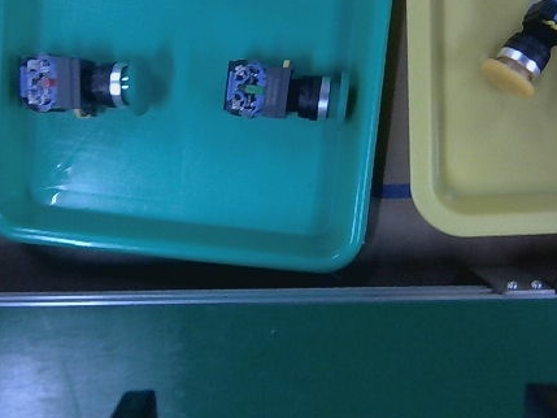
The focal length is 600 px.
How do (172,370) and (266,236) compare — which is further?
(266,236)

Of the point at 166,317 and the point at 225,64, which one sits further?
the point at 225,64

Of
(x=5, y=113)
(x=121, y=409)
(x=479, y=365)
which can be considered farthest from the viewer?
(x=5, y=113)

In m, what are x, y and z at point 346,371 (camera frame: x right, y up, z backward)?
(0.040, -0.097, -0.361)

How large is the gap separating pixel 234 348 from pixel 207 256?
2.69 inches

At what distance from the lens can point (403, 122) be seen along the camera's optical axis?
41.1cm

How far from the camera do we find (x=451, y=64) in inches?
15.82

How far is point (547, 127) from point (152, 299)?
286 millimetres

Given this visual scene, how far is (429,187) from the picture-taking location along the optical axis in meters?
0.388

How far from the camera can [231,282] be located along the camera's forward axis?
431 millimetres

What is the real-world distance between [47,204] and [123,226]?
0.058 m

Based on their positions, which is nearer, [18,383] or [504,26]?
[18,383]

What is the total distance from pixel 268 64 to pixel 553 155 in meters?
0.208

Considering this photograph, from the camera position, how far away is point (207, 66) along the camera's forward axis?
0.407 m

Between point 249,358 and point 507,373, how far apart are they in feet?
0.503

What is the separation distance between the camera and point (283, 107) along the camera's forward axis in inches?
14.95

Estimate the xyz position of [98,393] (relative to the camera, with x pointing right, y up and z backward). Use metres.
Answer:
(-0.107, -0.110, -0.367)

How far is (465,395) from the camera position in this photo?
36.1 centimetres

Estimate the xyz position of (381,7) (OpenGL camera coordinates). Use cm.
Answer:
(6.5, 12.9, -37.6)

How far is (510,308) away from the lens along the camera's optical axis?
0.354m

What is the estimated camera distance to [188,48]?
0.405 meters

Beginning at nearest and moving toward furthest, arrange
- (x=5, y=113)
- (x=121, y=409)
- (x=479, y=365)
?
(x=121, y=409)
(x=479, y=365)
(x=5, y=113)

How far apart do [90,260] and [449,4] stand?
305mm
